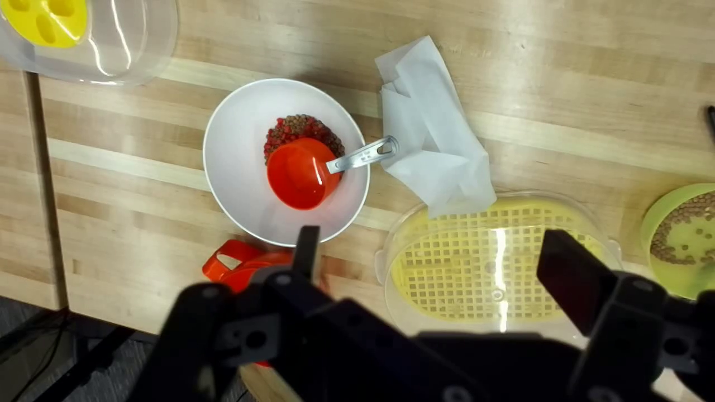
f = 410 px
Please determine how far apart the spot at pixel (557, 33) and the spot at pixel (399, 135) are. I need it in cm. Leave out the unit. 17.7
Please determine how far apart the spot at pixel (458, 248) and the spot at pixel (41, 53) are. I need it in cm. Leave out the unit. 51.3
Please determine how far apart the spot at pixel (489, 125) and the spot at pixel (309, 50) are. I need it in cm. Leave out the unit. 20.5
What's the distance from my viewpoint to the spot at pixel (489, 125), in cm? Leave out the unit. 42.9
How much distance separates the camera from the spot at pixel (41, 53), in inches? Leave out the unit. 17.8
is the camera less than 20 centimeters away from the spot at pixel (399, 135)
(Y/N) N
